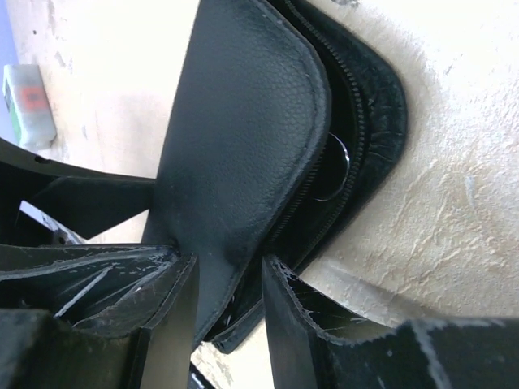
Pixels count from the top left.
What's the spacing between the jaw tips and the black case at x=287, y=129?
A. 17 millimetres B. 32 millimetres C. 60 millimetres D. 9 millimetres
Answer:
C.
